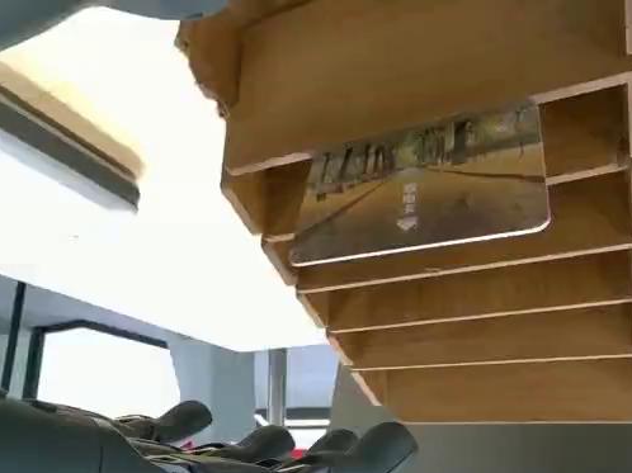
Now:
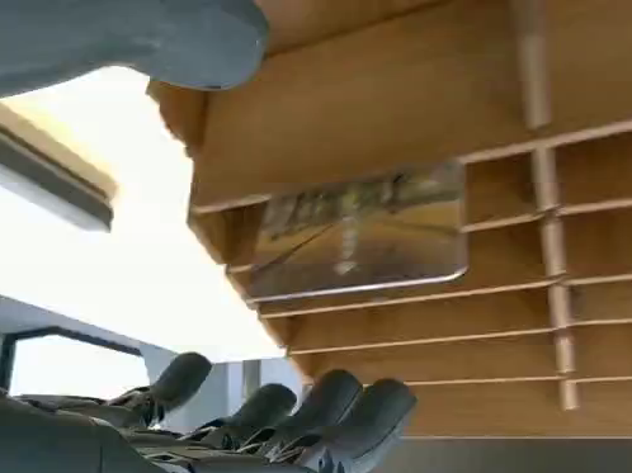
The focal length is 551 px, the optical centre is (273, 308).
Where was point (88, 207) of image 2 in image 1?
[113, 186]
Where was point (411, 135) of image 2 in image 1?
[478, 73]
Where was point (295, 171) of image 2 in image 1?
[342, 123]
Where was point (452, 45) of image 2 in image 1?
out of view
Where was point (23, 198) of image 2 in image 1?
[46, 176]
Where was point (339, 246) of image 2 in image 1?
[398, 201]
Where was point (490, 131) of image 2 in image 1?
[574, 63]
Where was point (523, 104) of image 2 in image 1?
[621, 26]
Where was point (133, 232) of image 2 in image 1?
[162, 211]
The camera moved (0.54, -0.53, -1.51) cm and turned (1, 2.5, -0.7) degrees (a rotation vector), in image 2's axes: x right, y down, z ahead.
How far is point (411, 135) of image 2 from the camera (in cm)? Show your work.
Same point in image 1: (478, 73)
Lens distortion: small
Without the rotation = (478, 73) rotated by (-1, -2.5, 0.7) degrees = (452, 90)
Shift in y = 90 − 135 = -45 px
Pixels from centre = 90 − 308 = -218 px
Depth = (focal length × move down − pixels from centre × move ahead) ÷ shift = (551 × (-0.53) − (-218) × (-1.51)) ÷ (-45) = (-292.03 − 329.18) ÷ (-45) = -621.21 ÷ (-45) = 13.8 cm
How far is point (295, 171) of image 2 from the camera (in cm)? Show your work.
Same point in image 1: (342, 123)
Lens distortion: small
Without the rotation = (342, 123) rotated by (-1, -2.5, 0.7) degrees = (320, 135)
Shift in y = 135 − 171 = -36 px
Pixels from centre = 135 − 308 = -173 px
Depth = (focal length × move down − pixels from centre × move ahead) ÷ shift = (551 × (-0.53) − (-173) × (-1.51)) ÷ (-36) = (-292.03 − 261.23) ÷ (-36) = -553.26 ÷ (-36) = 15.4 cm
